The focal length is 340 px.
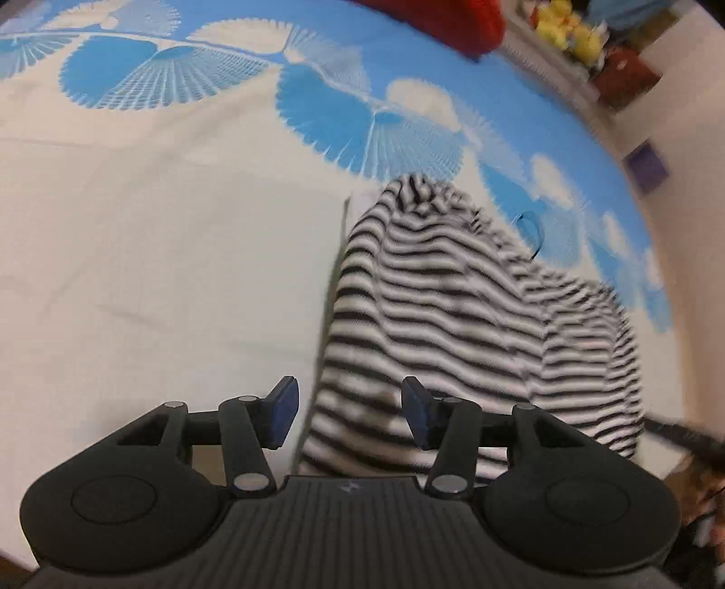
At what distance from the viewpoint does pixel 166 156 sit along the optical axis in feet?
0.762

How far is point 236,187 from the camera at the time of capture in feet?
0.827

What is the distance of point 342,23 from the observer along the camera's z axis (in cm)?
45.5

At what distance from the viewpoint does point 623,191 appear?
859 mm

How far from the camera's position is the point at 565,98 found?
39.43 inches

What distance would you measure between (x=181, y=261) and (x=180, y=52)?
0.963 ft

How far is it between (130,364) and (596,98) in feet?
5.726

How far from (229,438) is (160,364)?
0.142 metres

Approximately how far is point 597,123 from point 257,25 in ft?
4.963

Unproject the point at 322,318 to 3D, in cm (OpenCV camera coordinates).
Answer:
(-2.3, 1.6, 24.6)

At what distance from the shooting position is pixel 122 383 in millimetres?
167

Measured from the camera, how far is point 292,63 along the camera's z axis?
34.6 centimetres

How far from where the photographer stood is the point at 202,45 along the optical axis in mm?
298

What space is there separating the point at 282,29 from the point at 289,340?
464mm

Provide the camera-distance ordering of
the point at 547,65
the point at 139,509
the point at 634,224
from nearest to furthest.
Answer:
the point at 139,509, the point at 634,224, the point at 547,65

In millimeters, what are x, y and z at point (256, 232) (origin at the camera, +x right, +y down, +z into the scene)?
(-76, -50, 246)

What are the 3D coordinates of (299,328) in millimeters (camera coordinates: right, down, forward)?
(-39, 22, 235)

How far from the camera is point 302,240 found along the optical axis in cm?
26.1

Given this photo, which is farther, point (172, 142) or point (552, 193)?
point (552, 193)

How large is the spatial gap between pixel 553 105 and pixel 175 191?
3.846 feet

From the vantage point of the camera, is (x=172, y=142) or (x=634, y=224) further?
(x=634, y=224)

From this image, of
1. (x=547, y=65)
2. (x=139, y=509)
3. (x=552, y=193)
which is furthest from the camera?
(x=547, y=65)

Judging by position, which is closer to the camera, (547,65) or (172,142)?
(172,142)
